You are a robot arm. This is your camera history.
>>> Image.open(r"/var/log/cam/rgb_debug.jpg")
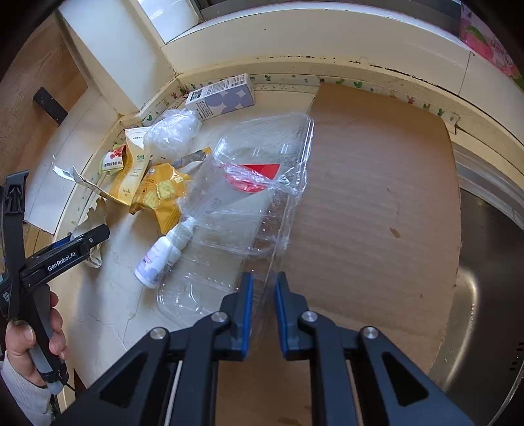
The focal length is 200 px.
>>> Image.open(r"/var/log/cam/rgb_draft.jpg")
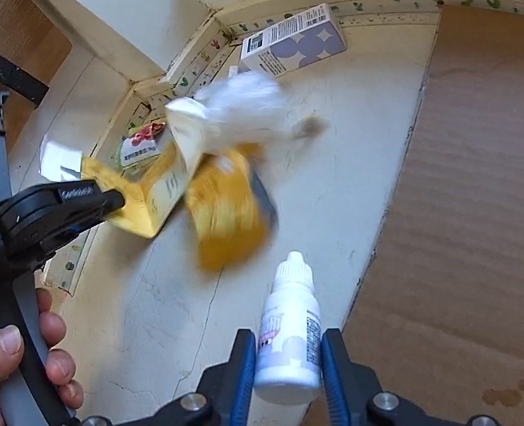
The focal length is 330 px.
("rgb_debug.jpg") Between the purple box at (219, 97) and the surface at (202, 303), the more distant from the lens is the purple box at (219, 97).
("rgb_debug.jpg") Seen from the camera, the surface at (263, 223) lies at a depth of 0.152 metres.
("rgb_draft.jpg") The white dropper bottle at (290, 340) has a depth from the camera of 0.101 metres.
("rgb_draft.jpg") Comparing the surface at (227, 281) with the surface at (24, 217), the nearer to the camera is the surface at (24, 217).
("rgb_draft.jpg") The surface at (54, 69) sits 0.289 metres from the camera.
